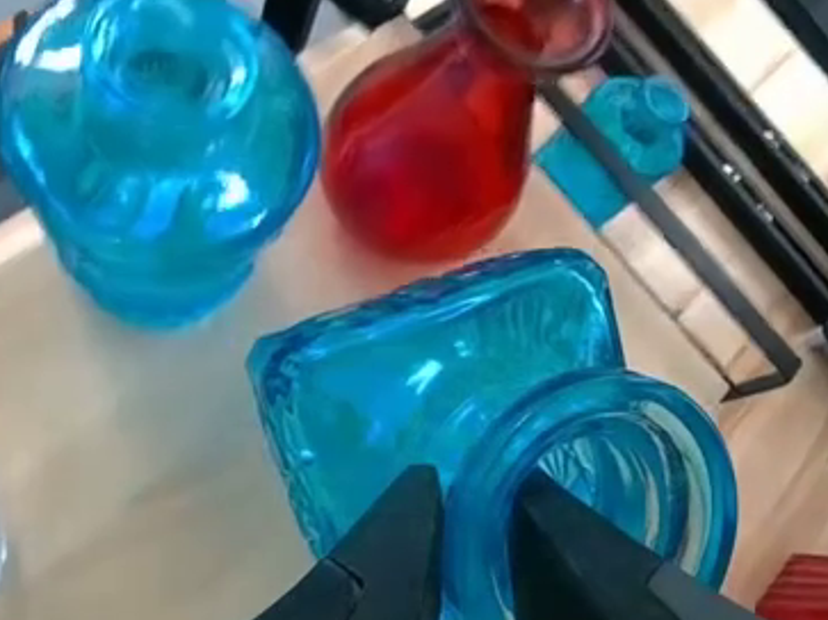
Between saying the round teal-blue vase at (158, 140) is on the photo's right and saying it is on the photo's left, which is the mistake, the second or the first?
the first
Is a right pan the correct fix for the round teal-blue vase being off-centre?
no
